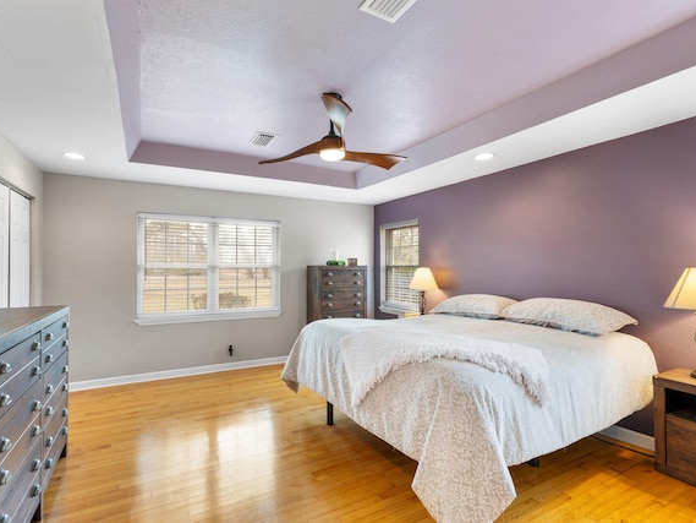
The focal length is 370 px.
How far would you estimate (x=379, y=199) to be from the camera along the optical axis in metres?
5.35

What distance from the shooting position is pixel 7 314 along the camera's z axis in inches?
84.0

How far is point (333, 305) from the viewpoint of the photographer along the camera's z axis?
4.99 m

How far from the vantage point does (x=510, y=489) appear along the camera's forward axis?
61.3 inches

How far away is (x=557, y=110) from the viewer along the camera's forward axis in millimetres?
2536

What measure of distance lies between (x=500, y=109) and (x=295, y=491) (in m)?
3.00

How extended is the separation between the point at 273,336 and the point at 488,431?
3761 millimetres

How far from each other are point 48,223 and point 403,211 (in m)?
4.22

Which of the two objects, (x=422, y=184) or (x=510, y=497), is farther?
(x=422, y=184)

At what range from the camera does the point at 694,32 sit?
75.7 inches

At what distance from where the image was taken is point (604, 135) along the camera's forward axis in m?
2.92

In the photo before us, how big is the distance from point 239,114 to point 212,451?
2.53 m

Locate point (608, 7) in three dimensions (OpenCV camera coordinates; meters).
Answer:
(1.24, -1.20, 1.79)

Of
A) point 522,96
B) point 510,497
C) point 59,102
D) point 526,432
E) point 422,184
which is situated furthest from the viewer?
point 422,184

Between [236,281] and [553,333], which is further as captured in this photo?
[236,281]

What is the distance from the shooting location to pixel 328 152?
2.63 m

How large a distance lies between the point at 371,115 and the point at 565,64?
4.37 feet

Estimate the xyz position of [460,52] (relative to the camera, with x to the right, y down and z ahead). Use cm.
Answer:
(64, -119, 211)

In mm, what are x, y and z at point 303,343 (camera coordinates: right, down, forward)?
(-379, 699, 3122)

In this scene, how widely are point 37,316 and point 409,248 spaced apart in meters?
4.26

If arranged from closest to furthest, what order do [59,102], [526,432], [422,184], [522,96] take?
[526,432] < [59,102] < [522,96] < [422,184]

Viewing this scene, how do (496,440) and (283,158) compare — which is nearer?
(496,440)

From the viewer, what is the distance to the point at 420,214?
4960 mm
